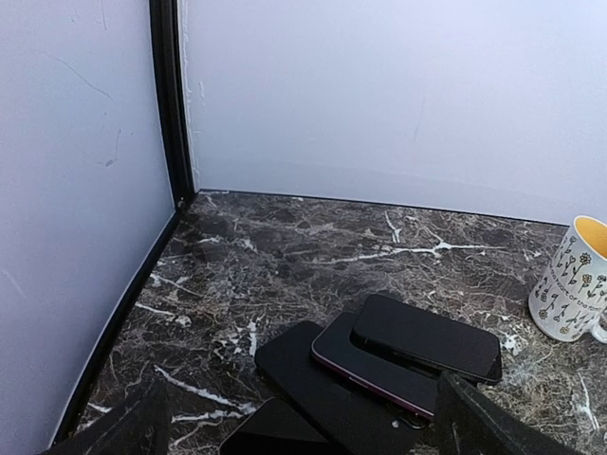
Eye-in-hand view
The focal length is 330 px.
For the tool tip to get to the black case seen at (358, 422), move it 4.4 cm to the right, 13.0 cm down and 7.1 cm forward.
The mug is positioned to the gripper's right.
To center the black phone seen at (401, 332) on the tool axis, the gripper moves 9.3 cm to the right and 11.0 cm down.
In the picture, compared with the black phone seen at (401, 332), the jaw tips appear lower.
